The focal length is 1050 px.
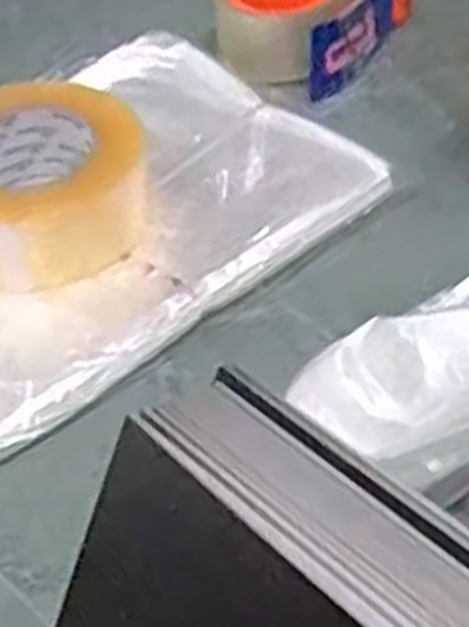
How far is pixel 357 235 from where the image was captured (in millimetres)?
650

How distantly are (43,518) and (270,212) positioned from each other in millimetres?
238

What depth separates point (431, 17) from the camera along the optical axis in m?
0.951

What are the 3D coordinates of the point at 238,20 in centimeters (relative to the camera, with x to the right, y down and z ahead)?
(0.2, -20.9, 78.8)

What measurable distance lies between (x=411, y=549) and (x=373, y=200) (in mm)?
413

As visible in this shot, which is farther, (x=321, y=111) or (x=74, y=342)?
(x=321, y=111)

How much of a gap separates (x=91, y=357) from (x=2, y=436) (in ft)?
0.215

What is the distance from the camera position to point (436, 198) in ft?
2.210

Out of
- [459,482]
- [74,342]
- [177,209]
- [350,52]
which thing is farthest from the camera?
[350,52]

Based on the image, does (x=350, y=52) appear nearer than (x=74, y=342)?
No

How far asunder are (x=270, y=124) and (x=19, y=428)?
29.1 centimetres

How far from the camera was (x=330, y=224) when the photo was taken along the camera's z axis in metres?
0.646

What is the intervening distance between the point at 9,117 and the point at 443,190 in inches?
10.72

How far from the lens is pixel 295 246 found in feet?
2.066

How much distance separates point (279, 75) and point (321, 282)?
23.1 cm

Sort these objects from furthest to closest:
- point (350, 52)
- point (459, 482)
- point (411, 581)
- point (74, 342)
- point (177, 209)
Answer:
point (350, 52)
point (177, 209)
point (74, 342)
point (459, 482)
point (411, 581)

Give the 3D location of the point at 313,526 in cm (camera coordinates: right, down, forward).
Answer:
(2.1, 5.7, 27.9)

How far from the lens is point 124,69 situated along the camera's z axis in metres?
0.762

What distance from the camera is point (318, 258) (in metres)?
0.632

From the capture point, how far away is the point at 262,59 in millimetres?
790

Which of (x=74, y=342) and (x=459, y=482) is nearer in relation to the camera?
(x=459, y=482)

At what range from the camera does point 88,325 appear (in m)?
0.579

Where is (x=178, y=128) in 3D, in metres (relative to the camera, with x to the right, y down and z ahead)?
(-0.038, -0.123, 0.719)
